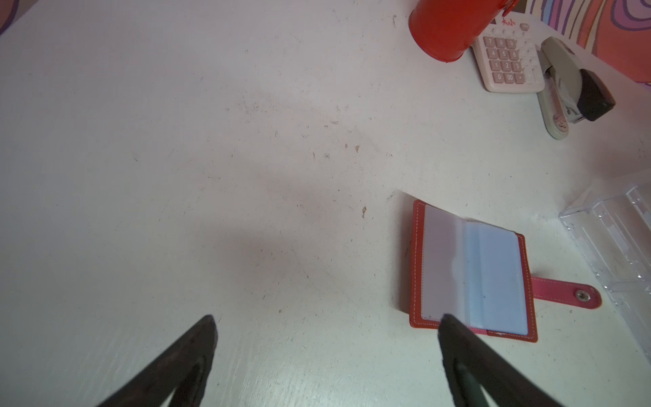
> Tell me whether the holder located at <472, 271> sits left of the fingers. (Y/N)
N.
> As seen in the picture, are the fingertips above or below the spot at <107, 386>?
Above.
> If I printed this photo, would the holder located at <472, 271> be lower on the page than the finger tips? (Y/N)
N.
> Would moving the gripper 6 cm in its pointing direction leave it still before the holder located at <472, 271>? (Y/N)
Y.
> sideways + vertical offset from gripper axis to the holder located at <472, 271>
14.8 cm right and 7.5 cm down.
